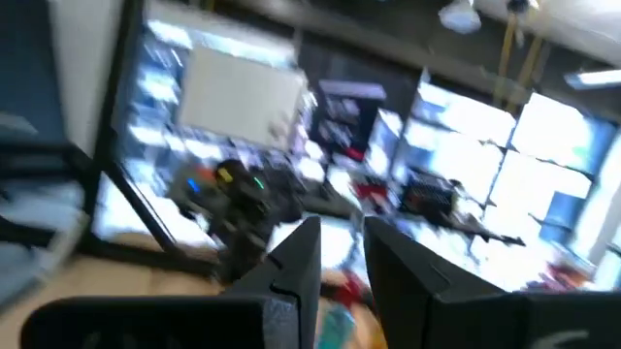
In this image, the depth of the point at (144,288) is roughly 0.65 metres.
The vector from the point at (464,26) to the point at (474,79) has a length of 0.46 metres.
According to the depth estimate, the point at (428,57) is 2.66 metres from the camera.
